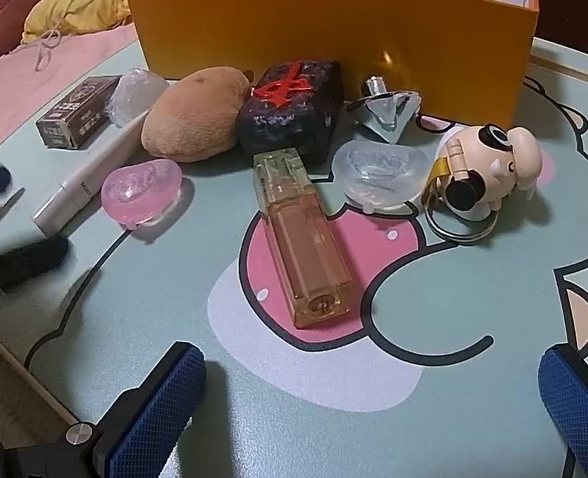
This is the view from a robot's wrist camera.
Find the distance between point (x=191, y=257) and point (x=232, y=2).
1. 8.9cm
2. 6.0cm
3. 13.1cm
3
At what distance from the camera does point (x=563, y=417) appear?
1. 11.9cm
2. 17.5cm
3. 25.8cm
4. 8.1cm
4
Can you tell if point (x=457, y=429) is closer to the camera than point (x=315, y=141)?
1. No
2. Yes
2
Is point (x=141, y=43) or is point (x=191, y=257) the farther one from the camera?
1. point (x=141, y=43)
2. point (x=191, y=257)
1
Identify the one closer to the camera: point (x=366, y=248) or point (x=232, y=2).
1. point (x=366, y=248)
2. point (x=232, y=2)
1
